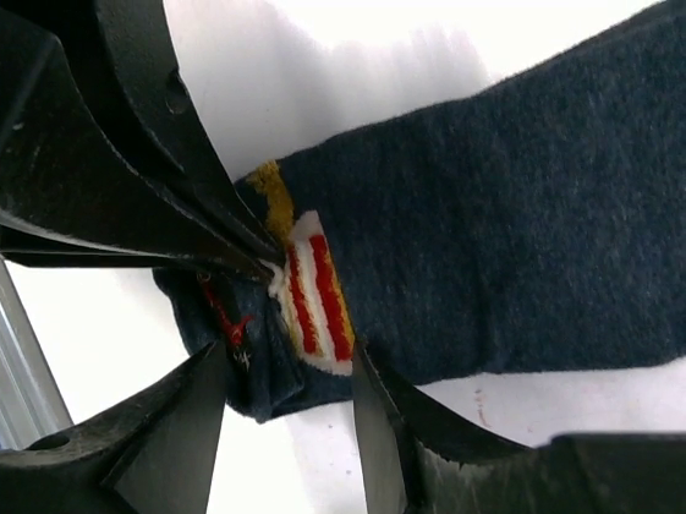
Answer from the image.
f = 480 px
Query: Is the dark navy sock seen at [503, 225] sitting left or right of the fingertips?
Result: right
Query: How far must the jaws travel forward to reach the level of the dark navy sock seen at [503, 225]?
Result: 14 mm
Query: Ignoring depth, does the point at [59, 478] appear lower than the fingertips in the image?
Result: yes
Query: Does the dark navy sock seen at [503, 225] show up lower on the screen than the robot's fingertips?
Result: no
